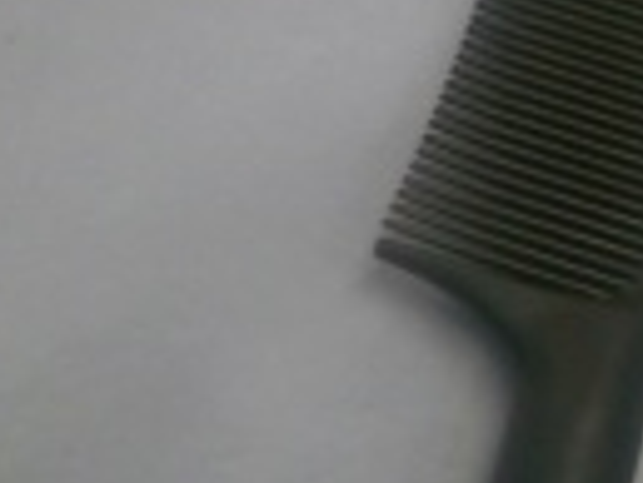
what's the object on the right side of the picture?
it's a dark comb with a handle, partly cut off by the edge.
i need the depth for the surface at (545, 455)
Roughly 14.5 cm.
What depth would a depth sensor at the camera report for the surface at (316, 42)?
Maybe 17.8 cm.
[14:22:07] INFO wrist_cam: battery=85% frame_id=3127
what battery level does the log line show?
the log line shows the battery at 85%.
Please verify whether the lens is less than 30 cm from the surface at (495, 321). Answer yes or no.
Yes
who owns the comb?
can't tell from a photo
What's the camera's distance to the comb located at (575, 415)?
That's 14.8 cm.
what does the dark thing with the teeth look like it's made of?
probably plastic
